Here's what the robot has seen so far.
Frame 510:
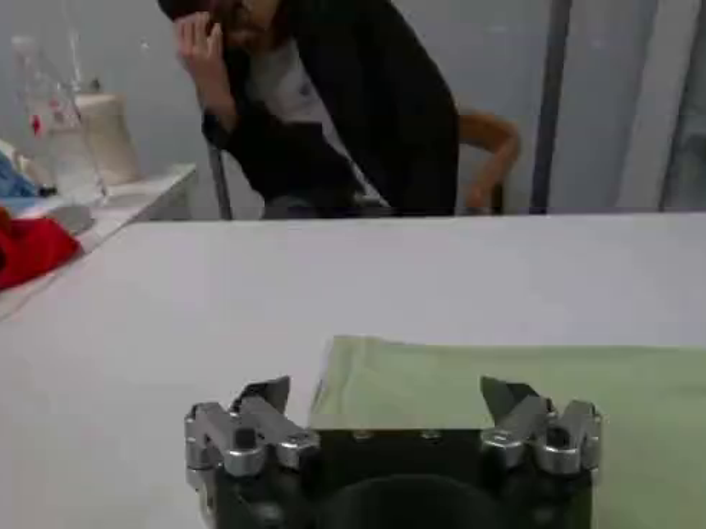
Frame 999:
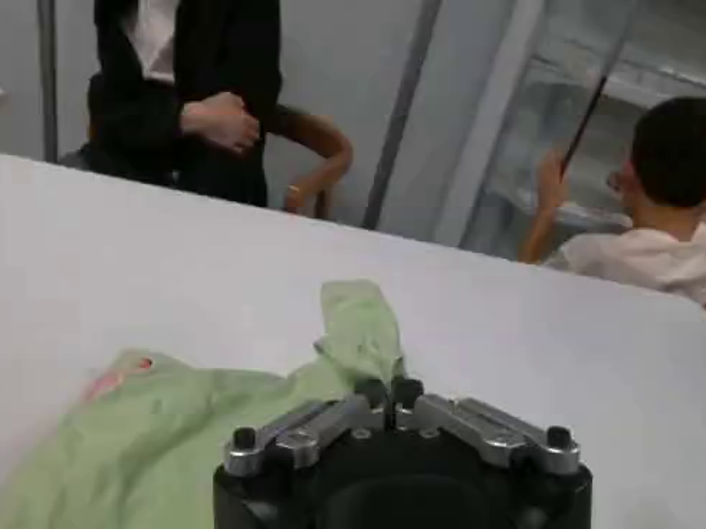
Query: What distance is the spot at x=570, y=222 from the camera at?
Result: 139 centimetres.
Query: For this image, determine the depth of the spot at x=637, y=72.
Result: 159 centimetres.
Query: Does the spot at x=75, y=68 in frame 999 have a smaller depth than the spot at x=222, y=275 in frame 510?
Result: No.
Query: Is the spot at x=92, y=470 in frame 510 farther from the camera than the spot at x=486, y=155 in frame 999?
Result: No.
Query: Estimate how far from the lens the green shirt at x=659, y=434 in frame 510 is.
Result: 27 centimetres.
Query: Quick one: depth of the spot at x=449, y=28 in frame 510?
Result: 161 centimetres.
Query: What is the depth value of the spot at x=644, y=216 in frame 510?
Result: 56 centimetres.
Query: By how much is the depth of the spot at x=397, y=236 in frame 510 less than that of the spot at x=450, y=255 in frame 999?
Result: 15 centimetres.
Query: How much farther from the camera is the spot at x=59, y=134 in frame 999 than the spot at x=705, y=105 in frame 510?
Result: 53 centimetres.
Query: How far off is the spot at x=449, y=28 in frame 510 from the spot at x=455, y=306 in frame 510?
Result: 149 centimetres.
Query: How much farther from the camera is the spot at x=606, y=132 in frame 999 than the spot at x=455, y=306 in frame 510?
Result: 122 centimetres.
